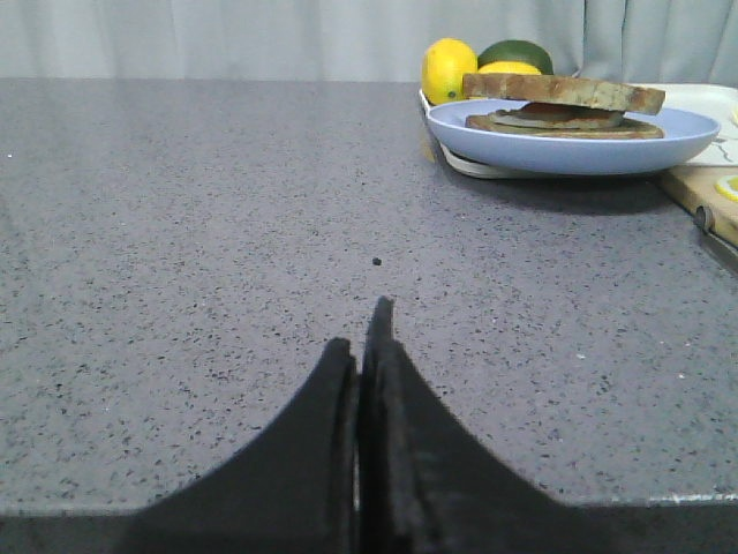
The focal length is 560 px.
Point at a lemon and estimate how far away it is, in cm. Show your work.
Location: (450, 58)
Opposite edges: (422, 71), (474, 71)
Span in the image = 474 - 422 = 52 px
Physical span: about 5.9 cm
Distance from the camera = focal length * physical span / span in the image = 560 * 5.9 / 52 = 63.5 cm
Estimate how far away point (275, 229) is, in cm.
38.1
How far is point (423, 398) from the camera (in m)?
0.09
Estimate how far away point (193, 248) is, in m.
0.36
